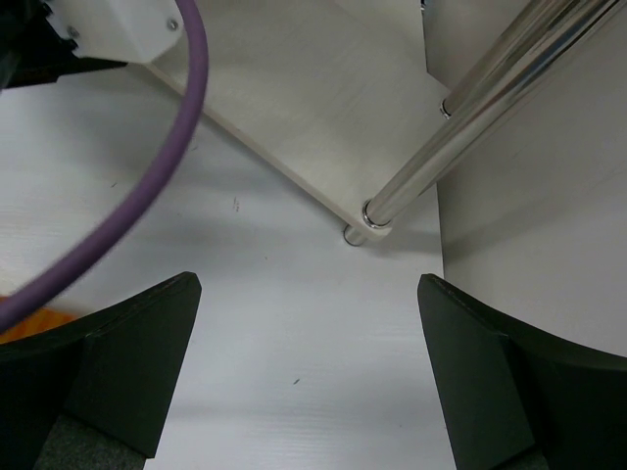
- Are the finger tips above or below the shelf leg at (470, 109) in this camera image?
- In the camera image, the finger tips are below the shelf leg at (470, 109).
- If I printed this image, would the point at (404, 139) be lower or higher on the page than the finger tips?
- In the image, the point at (404, 139) appears higher than the finger tips.
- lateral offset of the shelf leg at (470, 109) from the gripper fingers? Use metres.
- Close to 0.087m right.
